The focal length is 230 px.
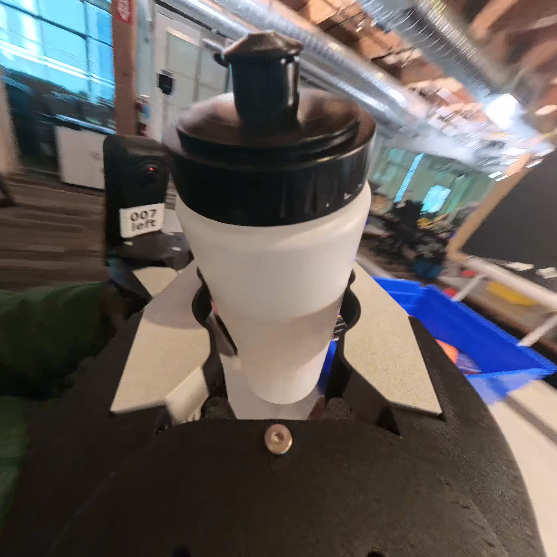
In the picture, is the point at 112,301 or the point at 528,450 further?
the point at 528,450

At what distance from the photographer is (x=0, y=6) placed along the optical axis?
3.107m

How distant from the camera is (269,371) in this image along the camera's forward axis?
0.129 meters

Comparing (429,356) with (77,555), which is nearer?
(77,555)

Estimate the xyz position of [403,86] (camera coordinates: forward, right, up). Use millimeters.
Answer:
(4807, 2563, 3942)

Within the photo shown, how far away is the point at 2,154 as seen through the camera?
281.9 cm

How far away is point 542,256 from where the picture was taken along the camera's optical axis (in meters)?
0.448

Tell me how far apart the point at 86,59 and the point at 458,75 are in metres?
5.359

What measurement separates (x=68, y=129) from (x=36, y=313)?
3.970 meters

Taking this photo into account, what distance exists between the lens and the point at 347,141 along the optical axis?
6.6cm

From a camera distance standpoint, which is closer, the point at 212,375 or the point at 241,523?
the point at 241,523

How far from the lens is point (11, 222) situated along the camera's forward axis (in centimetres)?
199.5

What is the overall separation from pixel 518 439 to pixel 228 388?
0.407 metres

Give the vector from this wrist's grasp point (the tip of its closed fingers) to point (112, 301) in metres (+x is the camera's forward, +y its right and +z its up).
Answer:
(0.114, -0.189, -0.040)

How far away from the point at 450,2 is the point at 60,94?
5.364m

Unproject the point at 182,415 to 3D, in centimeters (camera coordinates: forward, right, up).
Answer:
(6.6, -2.7, -3.9)

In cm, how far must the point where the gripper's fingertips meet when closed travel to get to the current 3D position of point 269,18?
526.7

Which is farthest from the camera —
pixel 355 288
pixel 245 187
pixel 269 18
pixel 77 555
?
pixel 269 18

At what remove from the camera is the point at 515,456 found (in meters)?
0.300

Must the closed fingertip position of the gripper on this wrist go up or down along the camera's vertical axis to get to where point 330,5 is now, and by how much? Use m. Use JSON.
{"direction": "up", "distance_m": 3.736}

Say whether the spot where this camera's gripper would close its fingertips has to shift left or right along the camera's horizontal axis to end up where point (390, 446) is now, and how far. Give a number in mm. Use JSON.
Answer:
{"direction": "right", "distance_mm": 25}

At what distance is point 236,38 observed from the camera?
424.5cm

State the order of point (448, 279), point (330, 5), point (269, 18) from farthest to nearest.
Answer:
point (269, 18)
point (330, 5)
point (448, 279)

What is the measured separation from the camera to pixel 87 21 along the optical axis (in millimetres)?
3480

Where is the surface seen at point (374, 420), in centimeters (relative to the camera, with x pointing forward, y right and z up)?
(6.5, 2.7, -4.0)

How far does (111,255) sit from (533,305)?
7.952 feet
